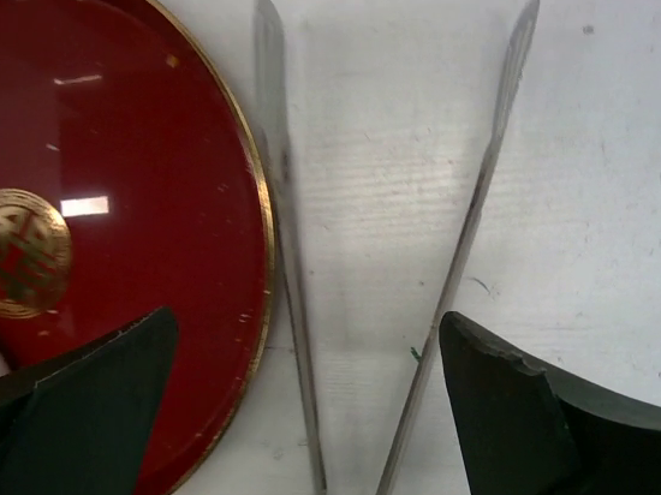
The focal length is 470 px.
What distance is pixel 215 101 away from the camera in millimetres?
233

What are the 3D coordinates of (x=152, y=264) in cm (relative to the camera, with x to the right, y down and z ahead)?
(-9.2, 0.9, 24.0)

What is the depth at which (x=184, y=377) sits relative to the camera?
23.9 cm

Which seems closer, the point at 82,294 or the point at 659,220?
the point at 659,220

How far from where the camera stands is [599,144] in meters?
0.213

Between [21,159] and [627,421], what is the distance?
286 millimetres

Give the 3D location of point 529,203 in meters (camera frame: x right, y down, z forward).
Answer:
(0.091, -0.020, 0.218)

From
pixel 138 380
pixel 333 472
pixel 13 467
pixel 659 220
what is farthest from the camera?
pixel 333 472

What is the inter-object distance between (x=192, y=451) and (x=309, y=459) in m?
0.060

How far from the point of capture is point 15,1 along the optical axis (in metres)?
0.246

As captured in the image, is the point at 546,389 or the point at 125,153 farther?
the point at 125,153

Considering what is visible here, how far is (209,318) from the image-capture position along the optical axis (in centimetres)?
23.7

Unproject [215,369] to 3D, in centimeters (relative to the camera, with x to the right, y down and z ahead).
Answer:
(-5.9, 6.2, 23.7)

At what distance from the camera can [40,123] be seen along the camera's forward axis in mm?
247

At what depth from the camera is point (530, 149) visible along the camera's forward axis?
217 millimetres

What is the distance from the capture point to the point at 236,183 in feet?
0.764

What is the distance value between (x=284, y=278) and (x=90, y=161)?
118mm

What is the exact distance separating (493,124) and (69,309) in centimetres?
23.4

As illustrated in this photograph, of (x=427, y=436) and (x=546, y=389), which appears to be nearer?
(x=546, y=389)

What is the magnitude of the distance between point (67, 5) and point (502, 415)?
275mm

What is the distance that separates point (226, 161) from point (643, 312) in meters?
0.208

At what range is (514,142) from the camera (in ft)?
0.716

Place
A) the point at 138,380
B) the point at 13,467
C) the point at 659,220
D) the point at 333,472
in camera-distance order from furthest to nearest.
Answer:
1. the point at 333,472
2. the point at 659,220
3. the point at 138,380
4. the point at 13,467
